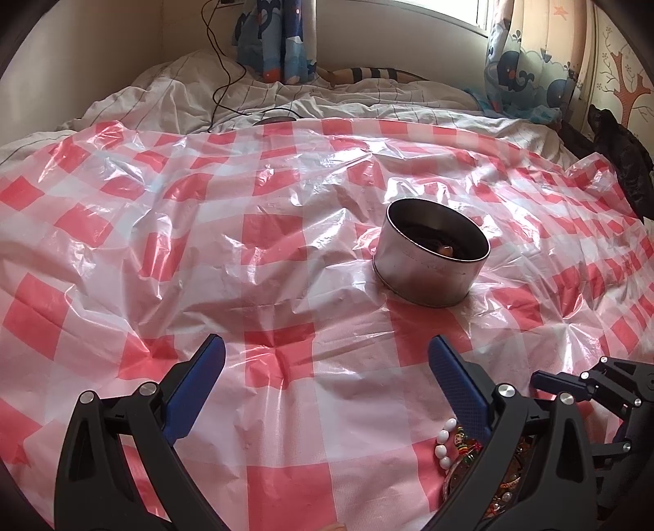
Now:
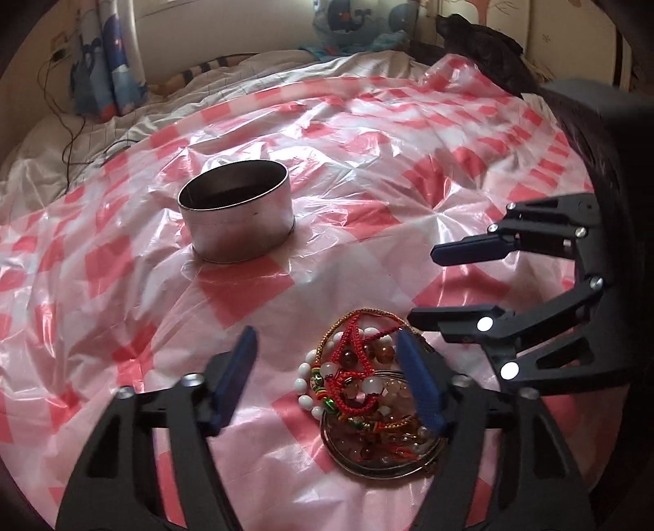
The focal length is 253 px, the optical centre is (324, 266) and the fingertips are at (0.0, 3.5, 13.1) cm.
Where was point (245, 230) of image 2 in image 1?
[445, 283]
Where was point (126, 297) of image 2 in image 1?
[286, 283]
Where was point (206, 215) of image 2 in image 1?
[416, 250]
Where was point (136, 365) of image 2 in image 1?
[271, 355]
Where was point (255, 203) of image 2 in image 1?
[471, 266]
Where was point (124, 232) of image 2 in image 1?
[299, 212]
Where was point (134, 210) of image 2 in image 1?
[314, 195]
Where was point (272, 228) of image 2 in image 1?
[463, 289]
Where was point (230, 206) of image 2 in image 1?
[445, 257]
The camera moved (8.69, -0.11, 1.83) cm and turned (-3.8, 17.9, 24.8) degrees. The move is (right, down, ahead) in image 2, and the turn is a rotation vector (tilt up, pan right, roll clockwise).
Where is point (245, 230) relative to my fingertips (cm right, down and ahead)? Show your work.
Match in image 1: (445, 283)
Lens distortion: too large to triangulate
Depth by eye ≈ 17.5 cm
Right of the camera ≈ -5.7 cm
Down from the camera ≈ -2.6 cm
Offset = (right, down, depth) − fingertips = (-5.7, -2.6, 17.5) − (0.0, 3.5, 13.1) = (-5.7, -6.1, 4.4) cm
Between the fingers? no
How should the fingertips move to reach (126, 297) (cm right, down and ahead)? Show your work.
Match in image 1: (286, 283)
Lens distortion: too large to triangulate
Depth by eye ≈ 16.3 cm
Right of the camera ≈ -16.8 cm
Down from the camera ≈ 2.7 cm
Offset = (right, down, depth) − fingertips = (-16.8, 2.7, 16.3) − (0.0, 3.5, 13.1) = (-16.8, -0.8, 3.2) cm
Between the fingers? no
